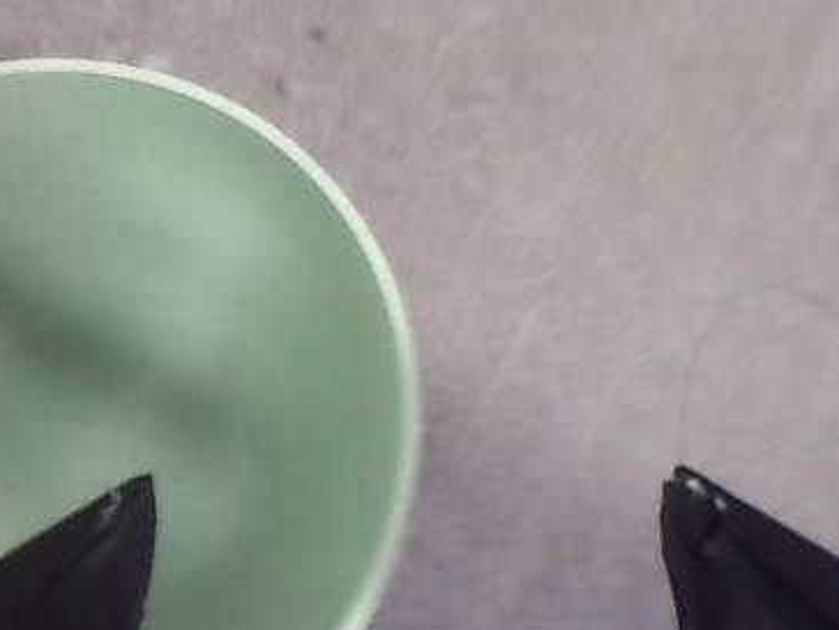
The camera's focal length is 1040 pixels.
**Question:** Compute the lateral displacement of the green bowl @ (5, 388) from the center of the fingertips. Say it as you would aloud.
**Answer:** Left by eleven centimetres

**Question:** Along the approach vector, what's the offset from the TCP to the green bowl @ (5, 388)? Say it as you would aloud.
**Answer:** Fifteen centimetres

